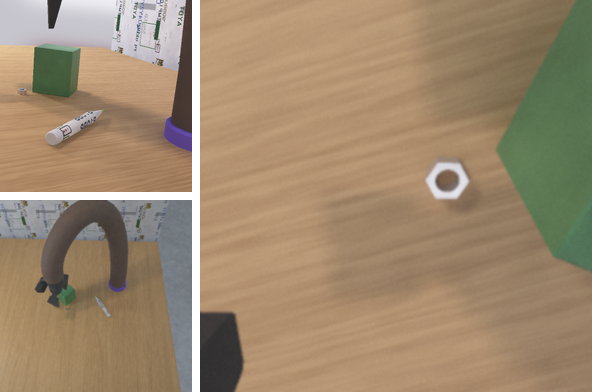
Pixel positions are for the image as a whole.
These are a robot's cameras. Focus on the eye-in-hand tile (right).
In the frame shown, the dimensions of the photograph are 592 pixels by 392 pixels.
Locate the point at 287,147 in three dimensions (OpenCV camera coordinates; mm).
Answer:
(-37, -16, 187)

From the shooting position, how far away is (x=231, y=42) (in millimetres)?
174

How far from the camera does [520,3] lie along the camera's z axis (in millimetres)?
169

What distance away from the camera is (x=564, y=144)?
13.6 cm

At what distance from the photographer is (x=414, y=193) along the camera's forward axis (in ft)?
0.64

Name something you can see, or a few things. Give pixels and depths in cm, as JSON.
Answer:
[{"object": "nut", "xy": [452, 187], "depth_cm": 18.9}]

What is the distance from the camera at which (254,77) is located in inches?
7.01

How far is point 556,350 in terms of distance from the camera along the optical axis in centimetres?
22.3

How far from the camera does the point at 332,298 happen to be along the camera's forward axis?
212mm

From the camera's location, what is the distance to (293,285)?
0.21m
